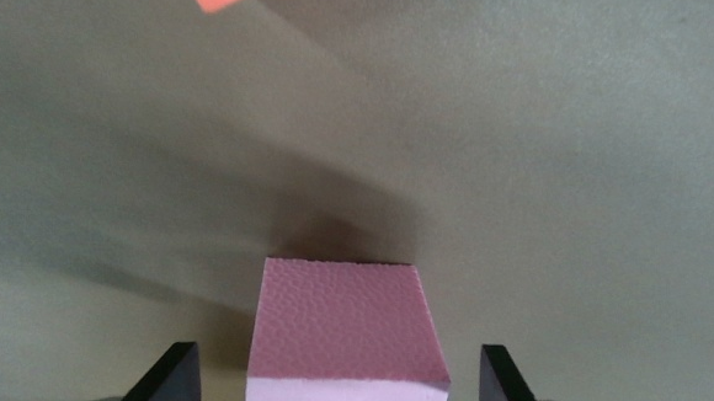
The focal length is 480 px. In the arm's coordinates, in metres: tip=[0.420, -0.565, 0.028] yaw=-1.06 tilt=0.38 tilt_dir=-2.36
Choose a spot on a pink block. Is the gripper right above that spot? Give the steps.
Pink block: pixel (341, 363)
Spot straight below the gripper: (339, 371)
Error right in the image ≈ 0.001 m
Error up in the image ≈ 0.020 m
Image right, in the arm's axes = (cos(yaw), sin(yaw)) = (cos(-1.06), sin(-1.06)) = (0.489, -0.872)
Image up, in the arm's axes = (-sin(yaw), cos(yaw)) = (0.872, 0.489)
Move = error right × image right + error up × image up = 0.001 × (0.489, -0.872) + 0.020 × (0.872, 0.489) = (0.018, 0.009) m
Target = tip + move = (0.420, -0.565) + (0.018, 0.009) = (0.438, -0.556) m
Length of the move = √(0.018² + 0.009²) = 0.02012 m
Lined up (within 0.02 m)? 0.02012 ≥ 0.02, so no
